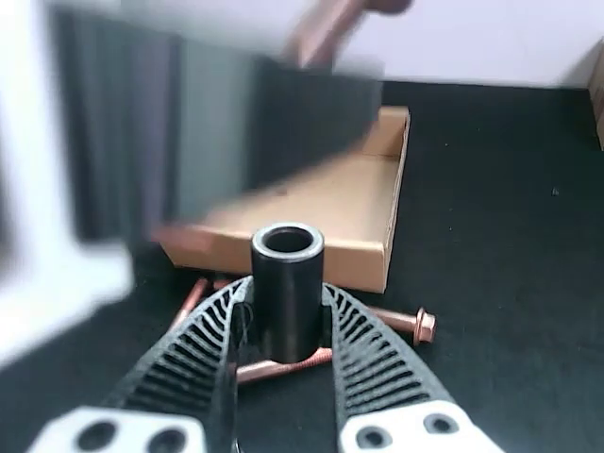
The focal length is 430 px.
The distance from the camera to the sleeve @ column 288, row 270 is 10.7 cm.
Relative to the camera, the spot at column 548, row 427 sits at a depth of 21.2 cm.
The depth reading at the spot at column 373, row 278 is 26.9 cm.
